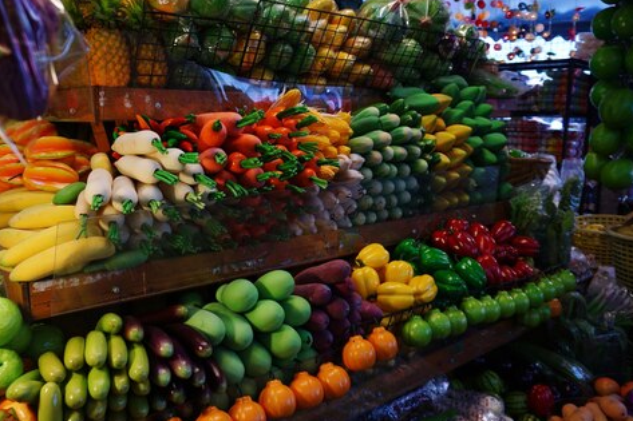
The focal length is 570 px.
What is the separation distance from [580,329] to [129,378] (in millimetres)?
2236

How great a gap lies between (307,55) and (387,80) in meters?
0.51

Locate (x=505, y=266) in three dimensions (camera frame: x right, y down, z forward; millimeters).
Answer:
(802, 238, 2451)

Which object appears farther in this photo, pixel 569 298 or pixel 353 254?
pixel 569 298

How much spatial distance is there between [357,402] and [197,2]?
1.34 metres

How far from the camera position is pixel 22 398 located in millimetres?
1282

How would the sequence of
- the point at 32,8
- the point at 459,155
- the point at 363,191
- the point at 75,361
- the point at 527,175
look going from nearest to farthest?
the point at 32,8 → the point at 75,361 → the point at 363,191 → the point at 459,155 → the point at 527,175

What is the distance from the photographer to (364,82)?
237 cm

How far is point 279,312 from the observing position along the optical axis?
1.58m

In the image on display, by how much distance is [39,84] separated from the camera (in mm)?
392

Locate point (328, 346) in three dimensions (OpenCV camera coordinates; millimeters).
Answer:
(36, 414, 1753)

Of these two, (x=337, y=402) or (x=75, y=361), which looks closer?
(x=75, y=361)

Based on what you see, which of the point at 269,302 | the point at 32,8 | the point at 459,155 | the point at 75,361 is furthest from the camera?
the point at 459,155

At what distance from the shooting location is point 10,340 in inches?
52.4

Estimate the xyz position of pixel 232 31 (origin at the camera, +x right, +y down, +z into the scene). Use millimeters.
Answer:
(-272, -579, 1825)

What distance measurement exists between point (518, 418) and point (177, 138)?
1865 mm

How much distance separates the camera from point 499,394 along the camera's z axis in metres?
2.55

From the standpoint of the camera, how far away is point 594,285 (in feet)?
9.70

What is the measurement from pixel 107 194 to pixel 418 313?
3.88 ft

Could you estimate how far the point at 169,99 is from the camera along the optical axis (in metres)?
1.75

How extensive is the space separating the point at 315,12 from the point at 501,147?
1.13m

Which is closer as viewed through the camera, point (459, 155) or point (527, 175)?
point (459, 155)

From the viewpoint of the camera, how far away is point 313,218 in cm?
186
